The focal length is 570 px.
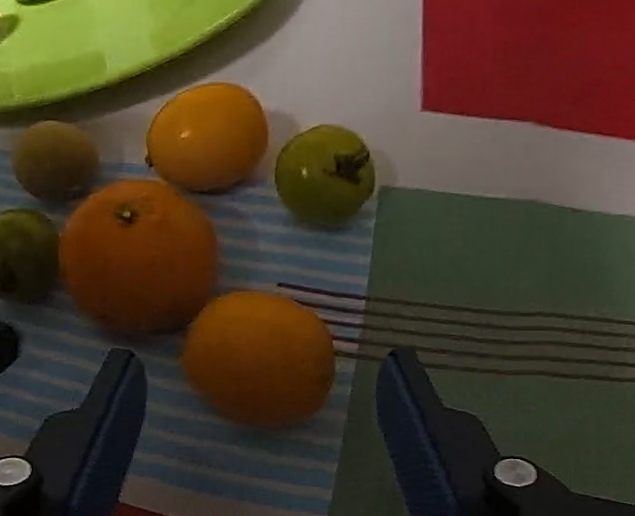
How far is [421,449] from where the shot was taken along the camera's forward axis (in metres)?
0.09

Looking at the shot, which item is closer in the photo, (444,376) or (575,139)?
(444,376)

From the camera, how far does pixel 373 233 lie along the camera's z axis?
0.560 feet

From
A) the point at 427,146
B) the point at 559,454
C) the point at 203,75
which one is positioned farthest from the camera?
the point at 203,75

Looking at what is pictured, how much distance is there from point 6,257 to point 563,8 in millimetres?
255

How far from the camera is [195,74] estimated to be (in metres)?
0.21

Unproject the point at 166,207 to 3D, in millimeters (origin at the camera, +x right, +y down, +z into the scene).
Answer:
(-37, -12, 137)

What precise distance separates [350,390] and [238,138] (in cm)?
7.8

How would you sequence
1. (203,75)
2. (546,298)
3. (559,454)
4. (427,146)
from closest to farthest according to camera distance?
(559,454)
(546,298)
(427,146)
(203,75)

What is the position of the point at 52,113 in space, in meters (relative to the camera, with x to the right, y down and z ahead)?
(-0.102, -0.055, 0.200)

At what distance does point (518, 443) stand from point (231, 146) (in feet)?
0.37

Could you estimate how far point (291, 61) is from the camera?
21.6cm

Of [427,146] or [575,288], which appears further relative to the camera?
[427,146]

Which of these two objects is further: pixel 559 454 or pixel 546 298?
pixel 546 298

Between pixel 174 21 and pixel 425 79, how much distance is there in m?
0.10

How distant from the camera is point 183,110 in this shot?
16.2 centimetres

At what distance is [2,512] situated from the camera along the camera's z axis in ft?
0.21

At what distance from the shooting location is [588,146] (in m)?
0.19

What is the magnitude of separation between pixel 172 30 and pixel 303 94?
5.9 cm

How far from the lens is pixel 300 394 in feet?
0.40

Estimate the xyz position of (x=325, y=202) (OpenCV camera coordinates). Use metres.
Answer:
(0.002, -0.015, 0.158)

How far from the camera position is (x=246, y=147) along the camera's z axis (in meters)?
0.17

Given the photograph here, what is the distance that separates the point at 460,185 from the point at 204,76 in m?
0.11
